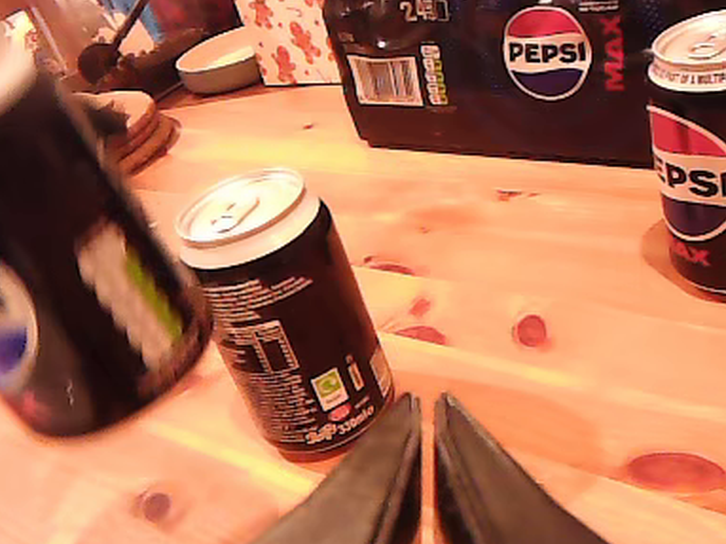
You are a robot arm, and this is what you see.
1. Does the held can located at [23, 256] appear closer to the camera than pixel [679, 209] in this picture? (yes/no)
Yes.
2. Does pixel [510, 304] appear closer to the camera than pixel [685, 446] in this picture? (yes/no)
No.
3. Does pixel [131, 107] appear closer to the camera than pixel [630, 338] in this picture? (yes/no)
No.
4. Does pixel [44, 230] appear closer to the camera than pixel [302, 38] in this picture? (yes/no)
Yes.
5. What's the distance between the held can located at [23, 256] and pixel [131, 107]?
About 61.4 centimetres, straight-line.
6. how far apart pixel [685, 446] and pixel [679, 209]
Around 10.5 centimetres.
